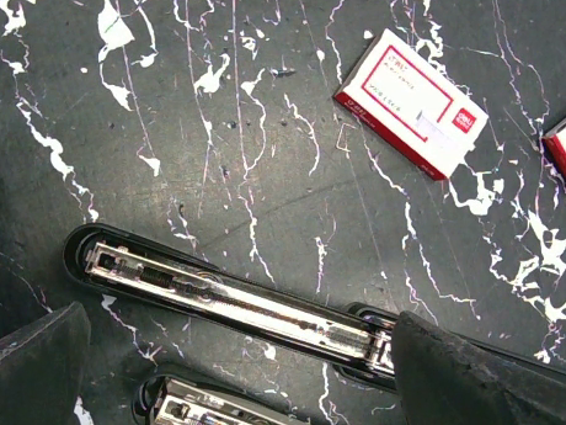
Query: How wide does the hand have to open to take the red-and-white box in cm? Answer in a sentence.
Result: A gripper closing on the red-and-white box needs an opening of about 4.0 cm.
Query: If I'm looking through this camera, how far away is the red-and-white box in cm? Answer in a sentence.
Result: The distance between the lens and the red-and-white box is 25.3 cm.
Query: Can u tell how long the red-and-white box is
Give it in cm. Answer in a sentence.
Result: In real life, the red-and-white box is about 6.9 cm long.
